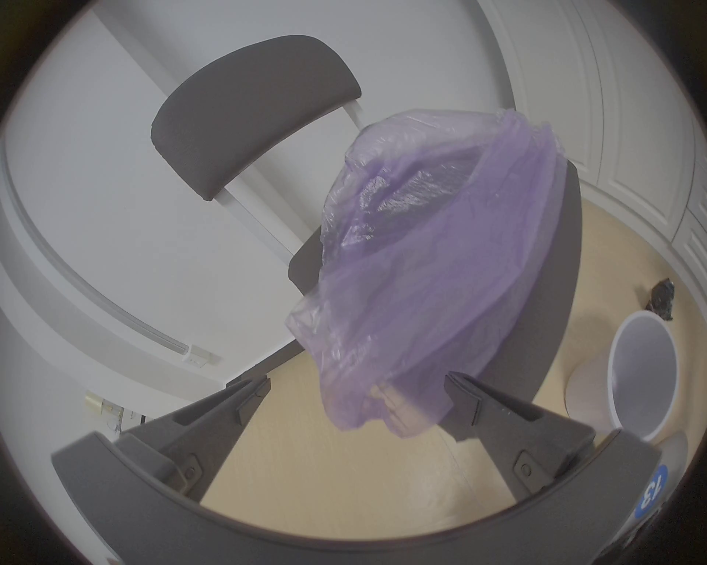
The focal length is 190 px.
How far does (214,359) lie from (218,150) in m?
0.782

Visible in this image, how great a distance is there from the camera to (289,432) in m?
0.590

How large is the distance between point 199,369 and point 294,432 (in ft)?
1.676

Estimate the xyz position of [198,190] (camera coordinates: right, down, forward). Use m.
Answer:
(-0.240, -0.144, 0.229)

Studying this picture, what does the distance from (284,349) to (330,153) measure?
75.7 cm

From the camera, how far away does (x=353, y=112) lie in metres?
0.335

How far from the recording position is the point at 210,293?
0.508 m

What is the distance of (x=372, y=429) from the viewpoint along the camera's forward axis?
478mm

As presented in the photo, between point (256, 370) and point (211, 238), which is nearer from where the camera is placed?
point (211, 238)

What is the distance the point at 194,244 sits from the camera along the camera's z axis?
1.363 ft

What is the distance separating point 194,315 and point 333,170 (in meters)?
0.694

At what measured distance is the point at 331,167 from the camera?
61.9cm

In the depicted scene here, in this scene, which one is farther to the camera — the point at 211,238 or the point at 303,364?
the point at 303,364

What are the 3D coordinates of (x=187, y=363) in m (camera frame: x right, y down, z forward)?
(-0.676, 0.329, 0.597)

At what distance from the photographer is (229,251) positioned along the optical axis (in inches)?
18.33

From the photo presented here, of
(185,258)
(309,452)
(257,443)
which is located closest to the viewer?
(185,258)

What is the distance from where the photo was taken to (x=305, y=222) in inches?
27.20

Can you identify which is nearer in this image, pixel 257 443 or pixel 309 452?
pixel 309 452

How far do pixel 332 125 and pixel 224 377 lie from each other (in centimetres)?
112.4

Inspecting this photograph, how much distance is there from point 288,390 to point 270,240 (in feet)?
2.123

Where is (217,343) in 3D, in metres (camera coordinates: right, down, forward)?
(-0.517, 0.230, 0.620)

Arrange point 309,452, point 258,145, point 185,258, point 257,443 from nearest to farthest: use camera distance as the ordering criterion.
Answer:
point 258,145 → point 185,258 → point 309,452 → point 257,443

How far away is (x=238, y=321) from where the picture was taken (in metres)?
0.596
